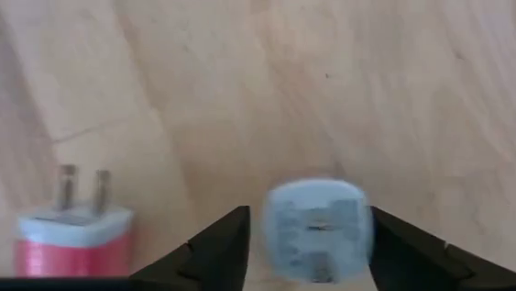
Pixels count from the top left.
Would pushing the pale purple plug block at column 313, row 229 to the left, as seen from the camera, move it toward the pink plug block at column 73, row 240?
Yes
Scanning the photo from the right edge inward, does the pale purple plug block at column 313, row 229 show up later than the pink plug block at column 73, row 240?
No
